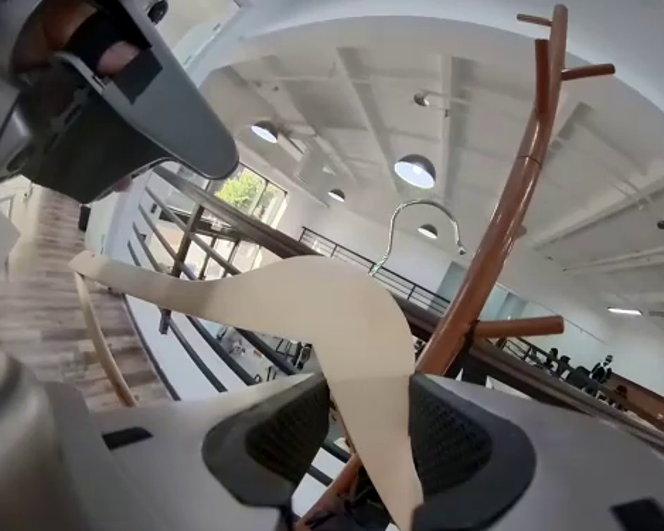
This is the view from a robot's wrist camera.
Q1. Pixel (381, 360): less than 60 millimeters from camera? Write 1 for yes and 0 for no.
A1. 0

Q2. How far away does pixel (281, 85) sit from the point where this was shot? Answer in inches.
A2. I'd say 142.8 inches.

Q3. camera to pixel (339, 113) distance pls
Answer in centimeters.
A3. Depth: 397.2 centimeters.

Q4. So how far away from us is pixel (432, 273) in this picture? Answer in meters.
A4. Estimated at 6.056 meters.

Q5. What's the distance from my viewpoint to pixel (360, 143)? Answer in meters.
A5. Depth: 4.827 meters.

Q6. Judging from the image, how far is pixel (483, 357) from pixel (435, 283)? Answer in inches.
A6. About 243.5 inches.

